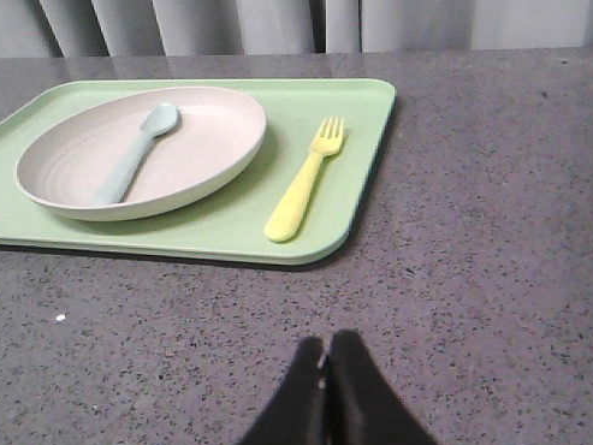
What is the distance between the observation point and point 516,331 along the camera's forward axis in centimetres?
30.5

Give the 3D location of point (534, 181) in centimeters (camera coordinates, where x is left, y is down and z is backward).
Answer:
(-16.8, -2.9, -41.2)

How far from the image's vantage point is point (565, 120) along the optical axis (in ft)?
1.551

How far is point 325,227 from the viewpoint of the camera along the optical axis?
1.309 ft

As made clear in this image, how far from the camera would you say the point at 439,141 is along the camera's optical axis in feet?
1.564

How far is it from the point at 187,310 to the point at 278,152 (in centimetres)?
18.7

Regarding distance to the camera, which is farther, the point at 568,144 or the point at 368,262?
the point at 568,144

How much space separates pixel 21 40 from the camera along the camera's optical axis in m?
0.797

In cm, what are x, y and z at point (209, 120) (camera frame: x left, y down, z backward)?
(7.9, -9.3, -54.7)

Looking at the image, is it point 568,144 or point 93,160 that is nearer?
point 568,144

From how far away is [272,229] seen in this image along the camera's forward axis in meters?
0.396

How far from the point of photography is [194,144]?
0.518 metres

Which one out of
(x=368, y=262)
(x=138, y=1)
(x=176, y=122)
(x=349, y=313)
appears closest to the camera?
(x=349, y=313)

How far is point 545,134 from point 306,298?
25.0 cm

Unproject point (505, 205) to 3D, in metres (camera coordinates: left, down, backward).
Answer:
(-0.141, -0.012, -0.393)

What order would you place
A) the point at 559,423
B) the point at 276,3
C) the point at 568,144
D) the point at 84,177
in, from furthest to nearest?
the point at 276,3, the point at 84,177, the point at 568,144, the point at 559,423

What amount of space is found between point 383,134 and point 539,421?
0.901 feet

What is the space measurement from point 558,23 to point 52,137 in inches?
19.58

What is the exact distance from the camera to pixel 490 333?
30.6 cm

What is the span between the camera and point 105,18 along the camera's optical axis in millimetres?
748

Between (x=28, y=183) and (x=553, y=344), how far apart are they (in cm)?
38.3

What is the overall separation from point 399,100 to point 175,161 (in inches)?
8.38
